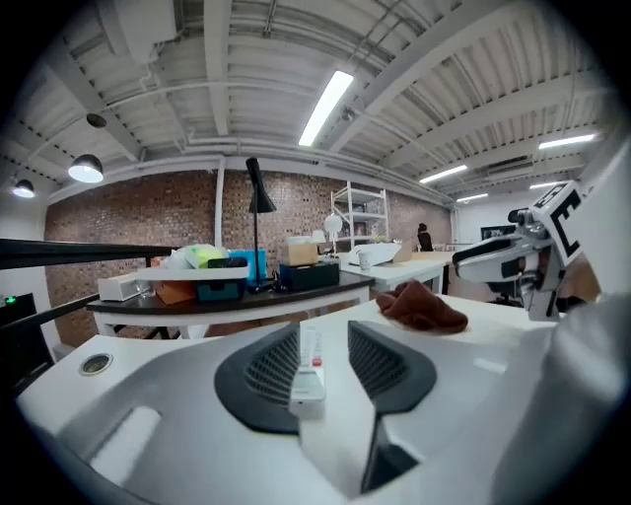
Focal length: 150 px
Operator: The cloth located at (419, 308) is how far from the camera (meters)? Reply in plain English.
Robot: The cloth located at (419, 308) is at a depth of 0.220 m.
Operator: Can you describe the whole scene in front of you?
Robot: I'm in a large room with brick walls and a white ceiling with exposed beams, pipes and bright lights. My gripper is over a white table with a crumpled piece of fabric on it, and part of a robot arm is visible on the right. Behind that are more tables holding boxes and other items, a black lamp and a white shelving unit.
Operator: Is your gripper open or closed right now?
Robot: My gripper is open, with a gap between its two black fingers.
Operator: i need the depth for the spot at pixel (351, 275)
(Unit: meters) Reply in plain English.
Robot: Seen from the camera, the spot at pixel (351, 275) lies at a depth of 0.723 m.
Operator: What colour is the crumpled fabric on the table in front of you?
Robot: Reddish brown
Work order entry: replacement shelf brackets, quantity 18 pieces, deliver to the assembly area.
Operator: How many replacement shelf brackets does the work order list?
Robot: The work order lists 18 pieces.
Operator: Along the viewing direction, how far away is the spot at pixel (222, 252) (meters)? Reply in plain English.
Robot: Seen from the camera, the spot at pixel (222, 252) lies at a depth of 0.554 m.
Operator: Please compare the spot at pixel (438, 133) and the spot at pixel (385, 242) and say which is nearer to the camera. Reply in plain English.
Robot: The spot at pixel (438, 133) and the spot at pixel (385, 242) differ in depth, and the closer of them is the spot at pixel (385, 242).
